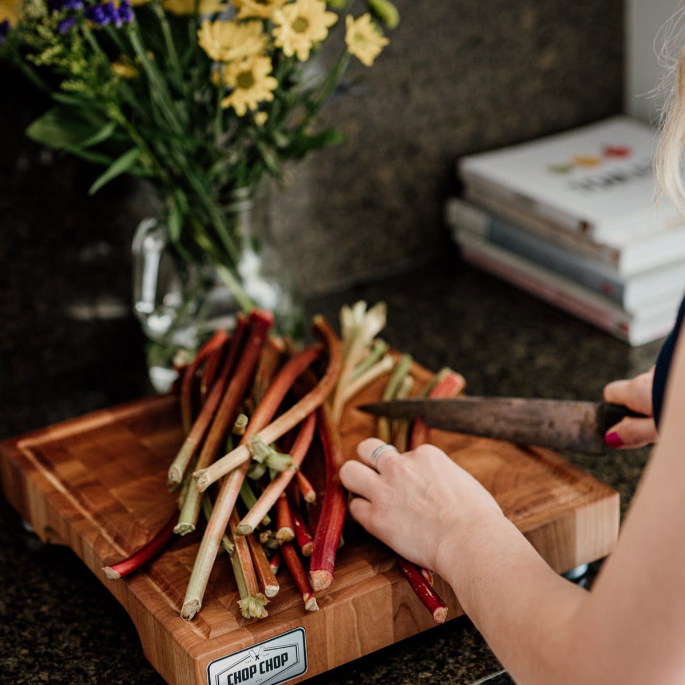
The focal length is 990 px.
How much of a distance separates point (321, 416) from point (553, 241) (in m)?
0.57

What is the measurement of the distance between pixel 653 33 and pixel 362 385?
86 cm

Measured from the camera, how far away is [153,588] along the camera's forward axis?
2.76 feet

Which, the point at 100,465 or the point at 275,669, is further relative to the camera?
the point at 100,465

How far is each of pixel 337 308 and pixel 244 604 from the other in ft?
2.54

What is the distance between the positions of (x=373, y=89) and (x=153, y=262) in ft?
1.54

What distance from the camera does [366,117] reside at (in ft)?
4.88

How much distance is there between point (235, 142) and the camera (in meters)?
1.15

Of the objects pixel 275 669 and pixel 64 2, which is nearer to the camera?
pixel 275 669

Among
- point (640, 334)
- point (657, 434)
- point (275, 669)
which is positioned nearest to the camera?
point (275, 669)

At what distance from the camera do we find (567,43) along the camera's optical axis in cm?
162

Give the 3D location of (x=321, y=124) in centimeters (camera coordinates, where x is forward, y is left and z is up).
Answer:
(144, 3, 32)

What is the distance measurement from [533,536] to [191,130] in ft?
1.93

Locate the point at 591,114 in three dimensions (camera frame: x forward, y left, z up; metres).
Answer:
(1.70, -0.43, 0.39)

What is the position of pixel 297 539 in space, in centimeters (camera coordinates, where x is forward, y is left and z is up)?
(87, 4, -17)

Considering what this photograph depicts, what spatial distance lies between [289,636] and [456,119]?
1010 mm

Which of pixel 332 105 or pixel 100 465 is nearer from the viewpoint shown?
pixel 100 465

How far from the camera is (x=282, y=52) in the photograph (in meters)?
1.11

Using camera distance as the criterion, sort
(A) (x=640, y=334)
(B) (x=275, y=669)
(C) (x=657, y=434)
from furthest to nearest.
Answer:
(A) (x=640, y=334) > (C) (x=657, y=434) > (B) (x=275, y=669)

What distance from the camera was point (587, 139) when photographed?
1.61m

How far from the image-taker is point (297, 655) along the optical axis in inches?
31.1

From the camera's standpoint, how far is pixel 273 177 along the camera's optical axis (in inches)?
47.5

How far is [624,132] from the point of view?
163 centimetres
